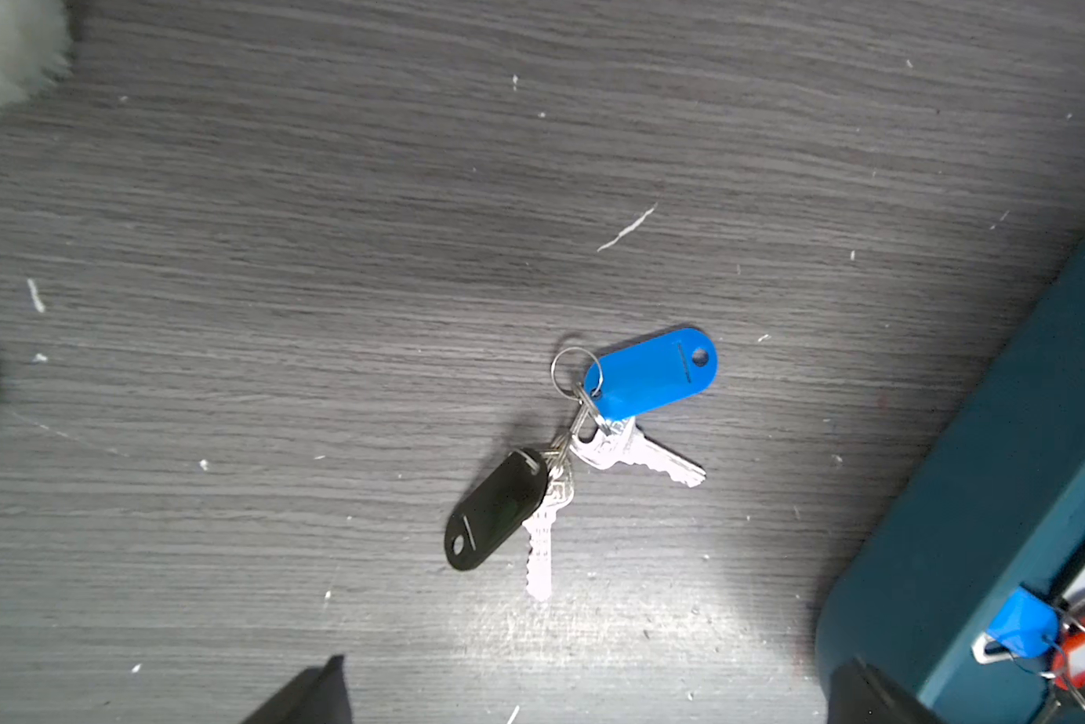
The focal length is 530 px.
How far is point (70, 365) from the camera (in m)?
0.17
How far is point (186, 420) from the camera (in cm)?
17.3
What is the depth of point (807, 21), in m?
0.18
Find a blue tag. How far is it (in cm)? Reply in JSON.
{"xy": [656, 371], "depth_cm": 18.4}
